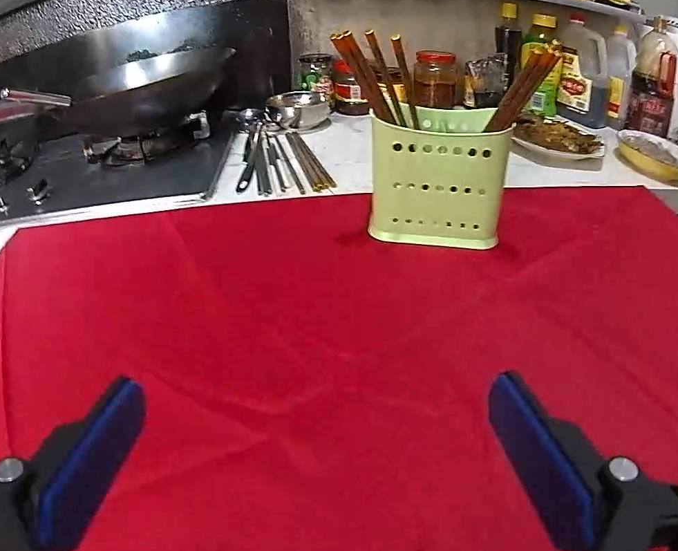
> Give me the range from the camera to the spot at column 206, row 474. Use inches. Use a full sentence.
The camera is separated from the spot at column 206, row 474 by 9.8 in.
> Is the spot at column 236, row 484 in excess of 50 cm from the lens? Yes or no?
no
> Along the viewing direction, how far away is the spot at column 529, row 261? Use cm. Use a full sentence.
The spot at column 529, row 261 lies at roughly 41.8 cm from the camera.
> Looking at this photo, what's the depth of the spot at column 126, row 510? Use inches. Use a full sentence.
The spot at column 126, row 510 sits 8.7 in from the camera.
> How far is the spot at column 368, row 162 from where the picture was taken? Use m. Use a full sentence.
The depth of the spot at column 368, row 162 is 0.644 m.
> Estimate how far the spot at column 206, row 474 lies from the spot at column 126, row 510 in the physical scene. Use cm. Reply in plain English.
Straight-line distance, the spot at column 126, row 510 to the spot at column 206, row 474: 6.1 cm.
